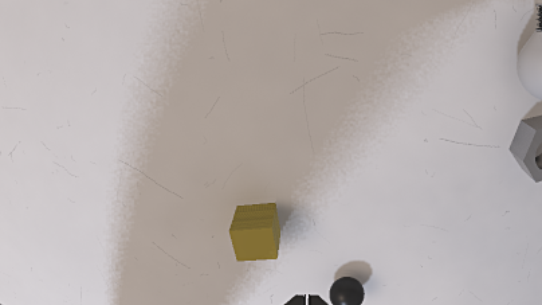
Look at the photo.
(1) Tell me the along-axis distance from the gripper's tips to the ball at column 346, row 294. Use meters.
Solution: About 0.093 m along the axis.
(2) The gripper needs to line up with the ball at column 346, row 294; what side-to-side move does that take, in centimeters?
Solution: My estimate is 2.6 cm to the right.
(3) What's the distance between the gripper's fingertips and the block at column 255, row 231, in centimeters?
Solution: My estimate: 9.6 cm.
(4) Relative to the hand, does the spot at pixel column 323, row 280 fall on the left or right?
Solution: I'm going with right.
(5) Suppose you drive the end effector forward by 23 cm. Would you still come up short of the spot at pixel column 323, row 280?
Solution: No.
